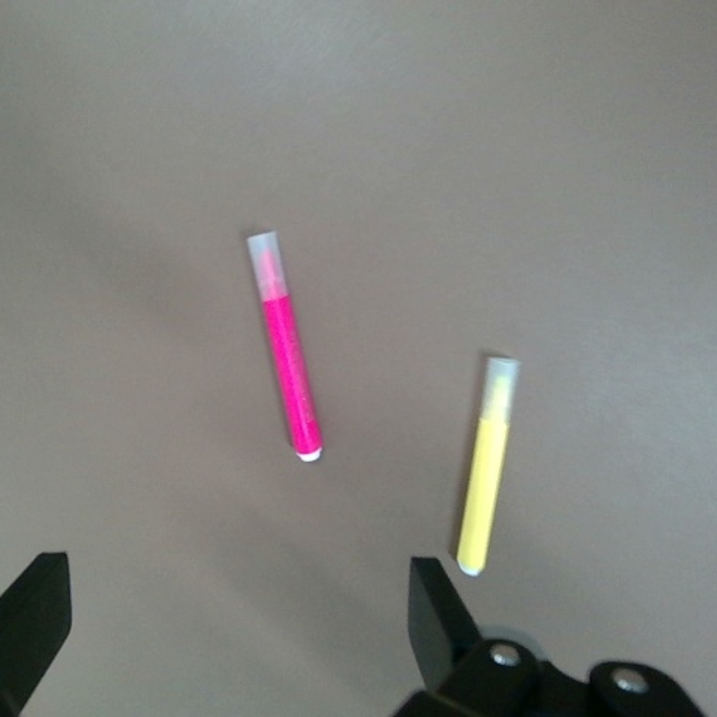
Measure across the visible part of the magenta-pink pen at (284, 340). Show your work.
True size ~ 13.2 cm
Edge pixels: (261, 235), (311, 461)
Apparent size = sqrt((311 - 261)**2 + (461 - 235)**2) = 231 px
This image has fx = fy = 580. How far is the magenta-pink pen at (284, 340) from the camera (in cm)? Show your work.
Depth = focal length * true size / apparent size = 580 * 13.2 / 231 = 33.1 cm
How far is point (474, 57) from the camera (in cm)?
28.6
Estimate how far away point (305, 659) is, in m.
0.38
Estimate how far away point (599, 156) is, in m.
0.29
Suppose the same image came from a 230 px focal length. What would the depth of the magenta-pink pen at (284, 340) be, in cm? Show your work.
Depth = focal length * true size / apparent size = 230 * 13.2 / 231 = 13.1 cm
